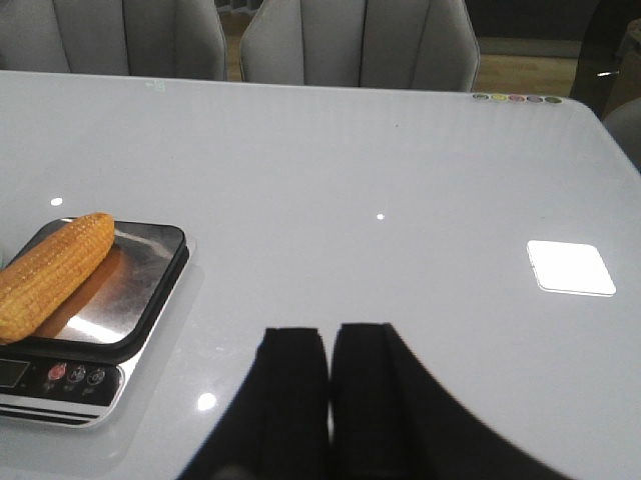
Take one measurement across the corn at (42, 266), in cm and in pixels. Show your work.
Real size ≈ 4.4 cm
Edges: (28, 252), (70, 294)
Size in the image = √((70 - 28)² + (294 - 252)²) = 59 px
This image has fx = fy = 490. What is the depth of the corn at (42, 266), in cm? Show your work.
Depth = focal length × real size / size in the image = 490 × 4.4 / 59 = 36.5 cm
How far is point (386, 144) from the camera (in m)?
0.681
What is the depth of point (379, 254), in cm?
49.8
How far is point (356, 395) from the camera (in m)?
0.091
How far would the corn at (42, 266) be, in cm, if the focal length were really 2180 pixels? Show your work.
Depth = focal length × real size / size in the image = 2180 × 4.4 / 59 = 162.6 cm
